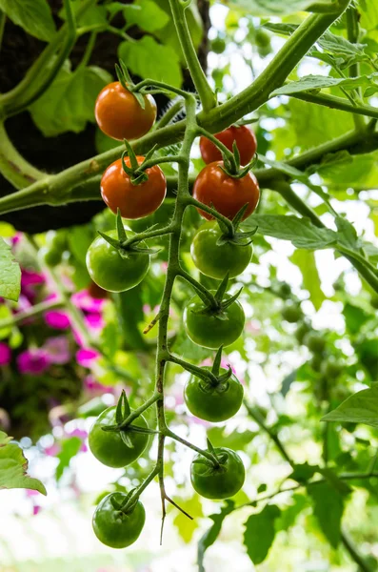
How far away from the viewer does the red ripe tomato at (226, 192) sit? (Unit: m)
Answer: 0.386 metres.
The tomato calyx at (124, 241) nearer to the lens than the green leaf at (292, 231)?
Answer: Yes.
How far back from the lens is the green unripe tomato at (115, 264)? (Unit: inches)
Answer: 14.2 inches.
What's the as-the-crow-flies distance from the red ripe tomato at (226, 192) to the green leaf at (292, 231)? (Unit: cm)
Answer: 8.0 centimetres.
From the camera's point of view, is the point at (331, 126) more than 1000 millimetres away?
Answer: No.
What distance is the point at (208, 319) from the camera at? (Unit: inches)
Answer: 14.5 inches.
